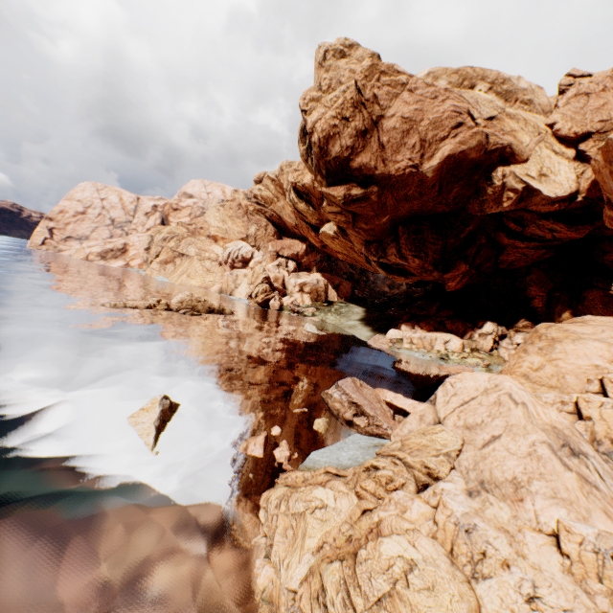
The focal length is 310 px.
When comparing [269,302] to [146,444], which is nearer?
[146,444]

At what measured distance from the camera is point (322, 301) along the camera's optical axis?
6881 cm

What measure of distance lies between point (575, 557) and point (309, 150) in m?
43.6

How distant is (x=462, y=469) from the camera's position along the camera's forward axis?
7867 millimetres

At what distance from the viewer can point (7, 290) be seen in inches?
1336

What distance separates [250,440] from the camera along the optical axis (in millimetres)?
13555

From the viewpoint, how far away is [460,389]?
9.43 metres

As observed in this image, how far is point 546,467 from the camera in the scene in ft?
22.5

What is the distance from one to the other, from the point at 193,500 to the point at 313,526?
4625 mm

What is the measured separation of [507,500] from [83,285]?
2197 inches

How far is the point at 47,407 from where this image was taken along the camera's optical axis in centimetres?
1352

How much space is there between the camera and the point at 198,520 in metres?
9.25

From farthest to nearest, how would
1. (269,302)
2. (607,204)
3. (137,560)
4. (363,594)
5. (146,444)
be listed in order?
(269,302), (607,204), (146,444), (137,560), (363,594)

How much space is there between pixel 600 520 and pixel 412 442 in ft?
13.2

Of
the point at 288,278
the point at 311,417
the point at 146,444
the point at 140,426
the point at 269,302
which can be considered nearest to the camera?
the point at 146,444

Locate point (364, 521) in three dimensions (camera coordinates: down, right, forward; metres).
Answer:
(5.25, 1.42, 7.48)

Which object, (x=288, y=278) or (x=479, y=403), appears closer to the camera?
(x=479, y=403)

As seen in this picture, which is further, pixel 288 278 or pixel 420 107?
pixel 288 278

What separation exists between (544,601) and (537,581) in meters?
0.27

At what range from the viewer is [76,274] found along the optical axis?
57438mm

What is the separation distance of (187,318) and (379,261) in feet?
96.3

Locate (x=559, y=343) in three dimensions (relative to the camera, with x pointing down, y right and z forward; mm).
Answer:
(1308, 8989, 10875)

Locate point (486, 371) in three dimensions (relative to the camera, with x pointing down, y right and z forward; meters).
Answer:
(8.52, 23.68, 40.41)
